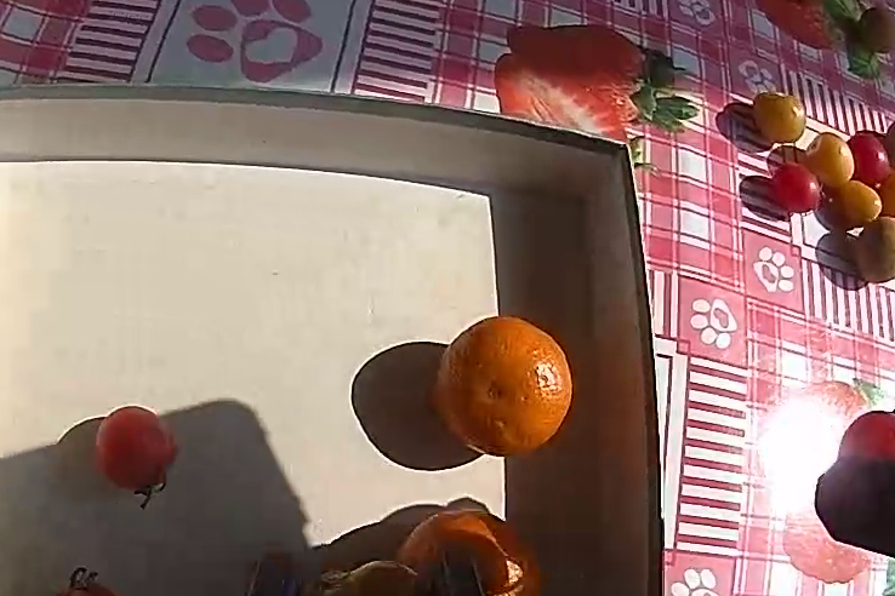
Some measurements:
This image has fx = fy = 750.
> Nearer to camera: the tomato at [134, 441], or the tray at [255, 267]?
the tomato
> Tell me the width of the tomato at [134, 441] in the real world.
0.022 m
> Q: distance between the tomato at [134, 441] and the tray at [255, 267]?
0.067 m
